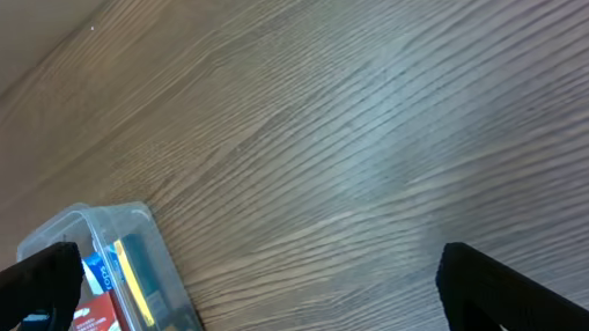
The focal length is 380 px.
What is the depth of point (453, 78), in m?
0.331
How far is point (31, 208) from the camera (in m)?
0.570
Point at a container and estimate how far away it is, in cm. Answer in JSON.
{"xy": [115, 229], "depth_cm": 41.9}
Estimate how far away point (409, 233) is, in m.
0.345
